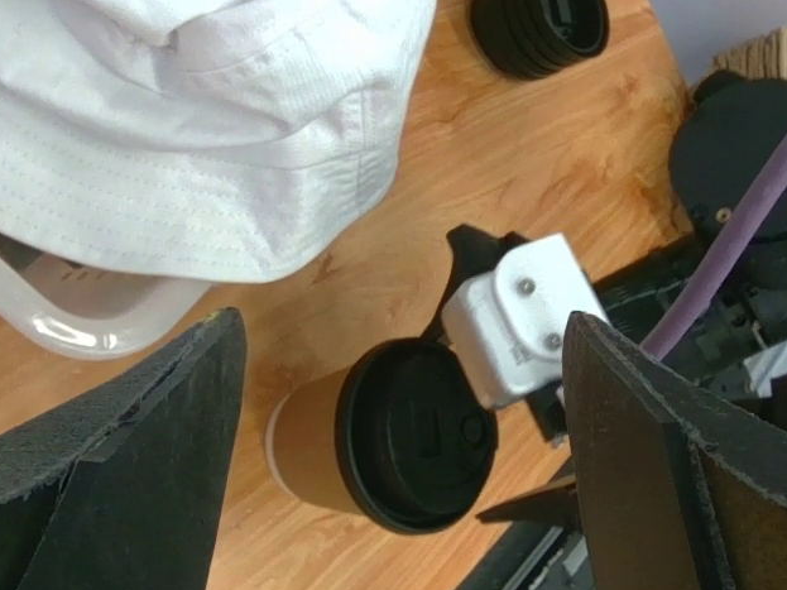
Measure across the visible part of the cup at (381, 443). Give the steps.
Real span ≈ 8.0 cm
Endpoints: (344, 371), (428, 532)
Apparent span = √((428 - 344)² + (532 - 371)²) = 182 px
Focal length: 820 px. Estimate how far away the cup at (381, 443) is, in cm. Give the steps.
Distance from the camera = focal length · real span / apparent span = 820 · 8.0 / 182 = 36.0 cm
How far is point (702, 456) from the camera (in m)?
0.083
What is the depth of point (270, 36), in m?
0.250
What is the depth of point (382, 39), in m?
0.269
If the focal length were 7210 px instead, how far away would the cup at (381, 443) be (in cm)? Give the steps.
Distance from the camera = focal length · real span / apparent span = 7210 · 8.0 / 182 = 316.9 cm
